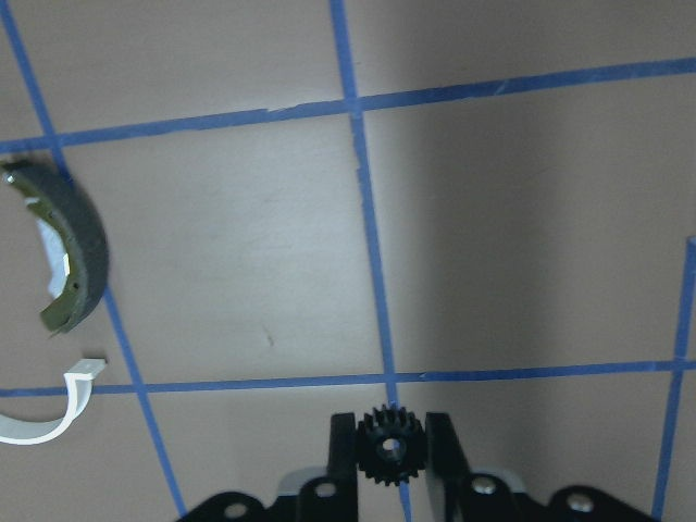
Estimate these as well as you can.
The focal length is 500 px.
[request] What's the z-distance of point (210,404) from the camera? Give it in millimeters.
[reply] 498 millimeters
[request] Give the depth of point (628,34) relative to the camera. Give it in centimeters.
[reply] 34.1 centimeters
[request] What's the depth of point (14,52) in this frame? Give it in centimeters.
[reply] 38.6 centimeters
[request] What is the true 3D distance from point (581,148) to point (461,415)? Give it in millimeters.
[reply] 258 millimeters
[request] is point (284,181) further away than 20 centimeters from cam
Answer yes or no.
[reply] Yes
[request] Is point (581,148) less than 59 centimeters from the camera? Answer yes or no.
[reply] Yes
